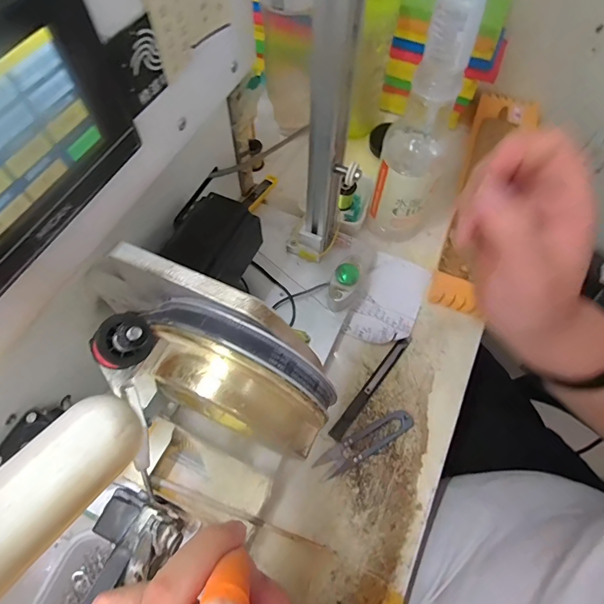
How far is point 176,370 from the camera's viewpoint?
0.20 m

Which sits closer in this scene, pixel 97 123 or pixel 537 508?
pixel 97 123

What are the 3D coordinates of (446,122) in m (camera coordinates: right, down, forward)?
(0.194, -0.240, 0.528)

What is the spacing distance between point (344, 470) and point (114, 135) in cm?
30.9

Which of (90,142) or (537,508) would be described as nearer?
(90,142)

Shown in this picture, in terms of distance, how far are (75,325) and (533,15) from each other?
0.59m

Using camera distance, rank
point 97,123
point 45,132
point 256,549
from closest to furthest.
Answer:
point 45,132 < point 97,123 < point 256,549

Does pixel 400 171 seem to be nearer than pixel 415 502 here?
No

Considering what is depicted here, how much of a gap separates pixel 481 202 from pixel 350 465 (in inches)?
9.79

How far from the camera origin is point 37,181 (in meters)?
0.17

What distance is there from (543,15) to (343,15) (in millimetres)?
383

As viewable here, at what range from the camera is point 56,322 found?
26.8cm

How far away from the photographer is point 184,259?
12.43 inches

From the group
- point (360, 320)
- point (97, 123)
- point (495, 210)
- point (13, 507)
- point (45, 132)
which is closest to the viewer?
point (13, 507)

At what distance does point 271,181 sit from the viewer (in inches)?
18.43

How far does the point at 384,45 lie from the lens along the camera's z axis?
0.43 metres

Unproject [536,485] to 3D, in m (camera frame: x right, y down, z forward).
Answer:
(0.243, 0.191, 0.410)

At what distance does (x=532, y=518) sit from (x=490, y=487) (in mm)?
42

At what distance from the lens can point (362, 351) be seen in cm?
40.2

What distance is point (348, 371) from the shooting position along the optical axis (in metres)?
0.39

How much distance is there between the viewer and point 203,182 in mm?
375

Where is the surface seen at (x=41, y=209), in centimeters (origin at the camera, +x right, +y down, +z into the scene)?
(-11.8, -4.2, 17.9)

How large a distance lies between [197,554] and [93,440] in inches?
3.70
